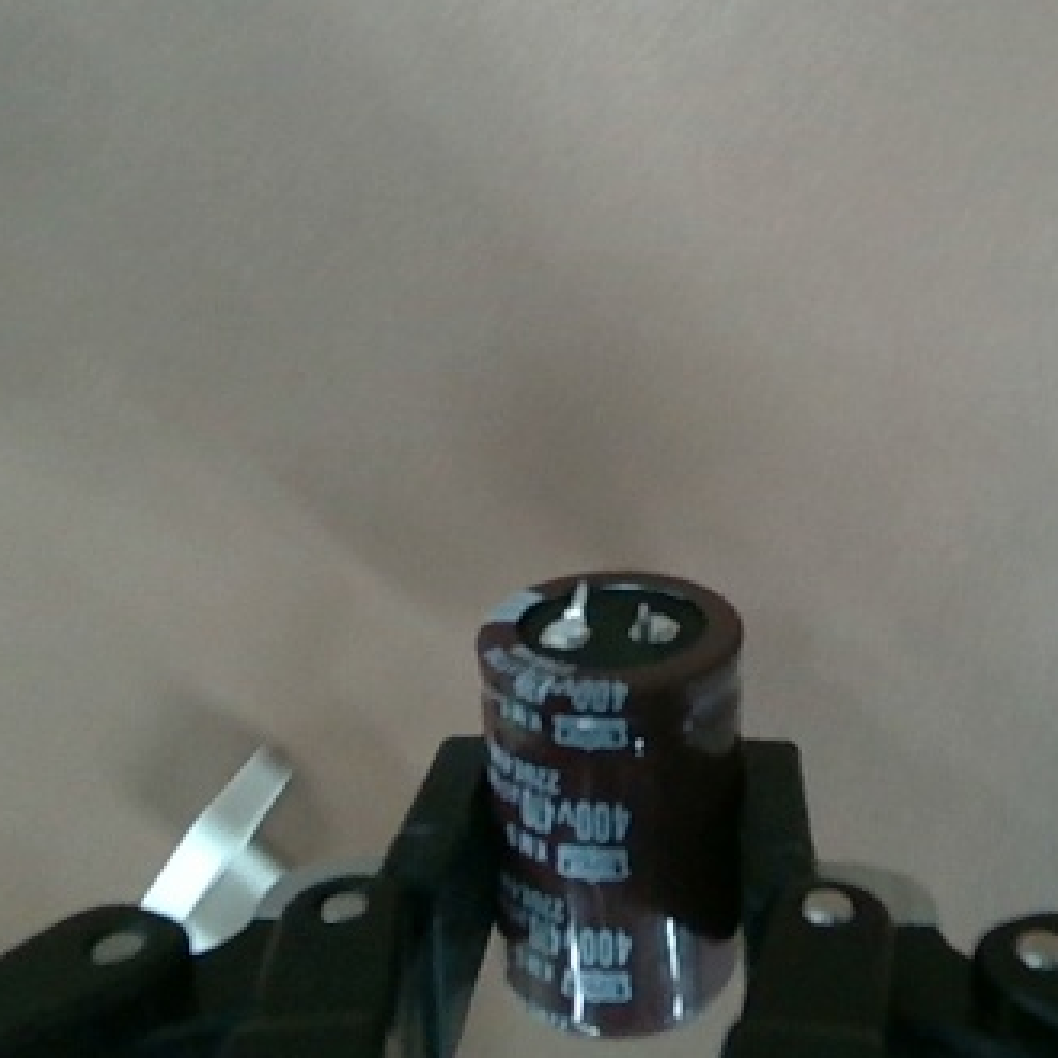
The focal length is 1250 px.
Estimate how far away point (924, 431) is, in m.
0.20
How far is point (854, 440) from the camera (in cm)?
20.0
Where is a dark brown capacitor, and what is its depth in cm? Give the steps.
Position in the image: (604, 799)
Opposite edges: (609, 572), (609, 1037)
Span in pixels = 1037 - 572 = 465 px
Actual span ≈ 5.2 cm
Depth = focal length * actual span / span in pixels = 1250 * 5.2 / 465 = 14.0 cm
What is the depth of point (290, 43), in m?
0.20
